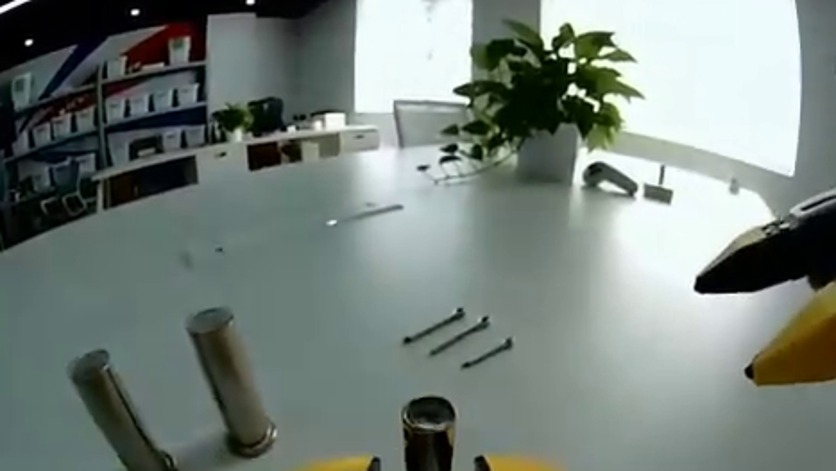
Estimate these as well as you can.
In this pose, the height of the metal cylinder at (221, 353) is 6.6 centimetres.
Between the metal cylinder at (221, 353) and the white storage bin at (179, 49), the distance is 544.7 centimetres.
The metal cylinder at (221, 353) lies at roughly 12.7 centimetres from the camera.
